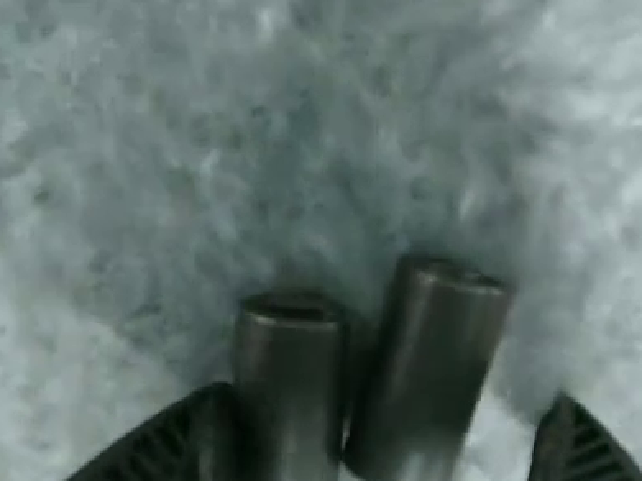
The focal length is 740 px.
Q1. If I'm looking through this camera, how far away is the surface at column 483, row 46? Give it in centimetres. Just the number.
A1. 11.3

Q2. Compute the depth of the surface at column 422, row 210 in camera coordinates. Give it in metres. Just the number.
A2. 0.117

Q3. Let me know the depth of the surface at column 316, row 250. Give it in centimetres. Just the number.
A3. 11.8

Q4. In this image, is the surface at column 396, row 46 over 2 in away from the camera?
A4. yep

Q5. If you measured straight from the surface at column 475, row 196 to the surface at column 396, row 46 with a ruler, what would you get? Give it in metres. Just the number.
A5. 0.026

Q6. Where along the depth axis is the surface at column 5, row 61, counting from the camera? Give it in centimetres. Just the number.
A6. 11.3

